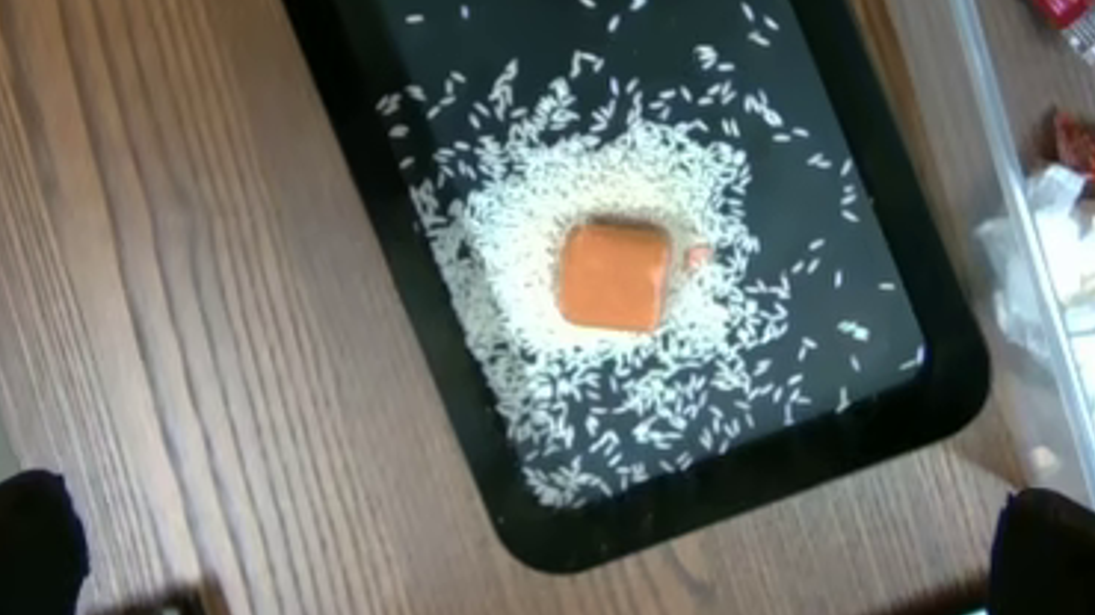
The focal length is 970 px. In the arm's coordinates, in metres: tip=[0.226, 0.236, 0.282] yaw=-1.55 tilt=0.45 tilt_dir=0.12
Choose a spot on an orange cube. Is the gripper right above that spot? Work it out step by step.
Orange cube: at (617, 255)
Going straight down, the gripper lands at: (569, 268)
Offset right in the image ≈ 0.017 m
Offset up in the image ≈ 0.005 m
Image right, in the arm's axes = (cos(yaw), sin(yaw)) = (cos(-1.55), sin(-1.55)) = (0.021, -1.000)
Image up, in the arm's axes = (-sin(yaw), cos(yaw)) = (1.000, 0.021)
Move = offset right × image right + offset up × image up = 0.017 × (0.021, -1.000) + 0.005 × (1.000, 0.021) = (0.005, -0.017) m
Target = tip + move = (0.226, 0.236) + (0.005, -0.017) = (0.231, 0.219) m
Distance to move = √(0.005² + (-0.017)²) = 0.018 m
Lined up (within 0.02 m)? 0.018 < 0.02, so yes
